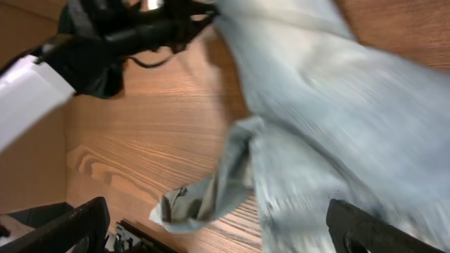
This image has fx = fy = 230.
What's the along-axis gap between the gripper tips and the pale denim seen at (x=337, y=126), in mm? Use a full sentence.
Along the tool axis, the pale denim seen at (x=337, y=126) sits beyond the tool tip by 200 millimeters.
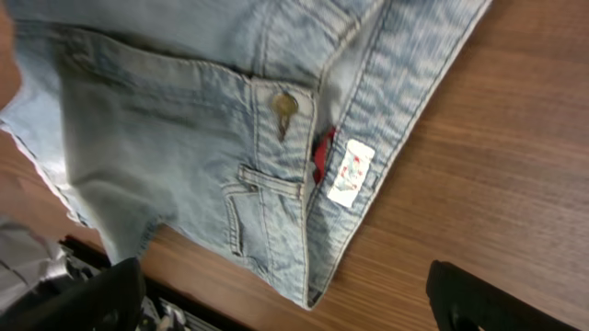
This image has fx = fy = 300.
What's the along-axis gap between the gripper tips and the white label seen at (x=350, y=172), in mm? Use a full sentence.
Along the tool axis, the white label seen at (x=350, y=172) sits beyond the tool tip by 109 millimeters.
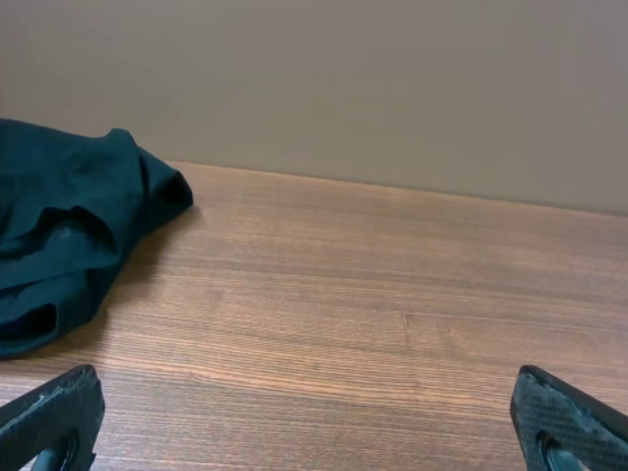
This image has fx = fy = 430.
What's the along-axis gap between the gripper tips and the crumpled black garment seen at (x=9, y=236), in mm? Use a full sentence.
Along the tool axis, the crumpled black garment seen at (x=9, y=236) sits beyond the tool tip by 249 millimeters.
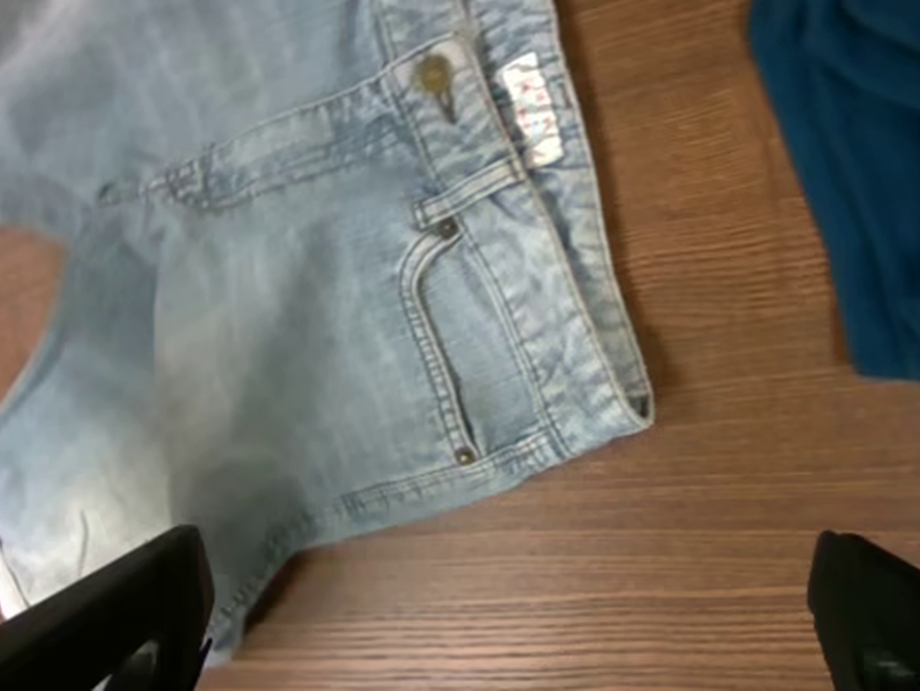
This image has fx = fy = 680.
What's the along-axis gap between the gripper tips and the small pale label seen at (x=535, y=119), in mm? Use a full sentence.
Along the tool axis, the small pale label seen at (x=535, y=119) sits beyond the tool tip by 251 millimeters.
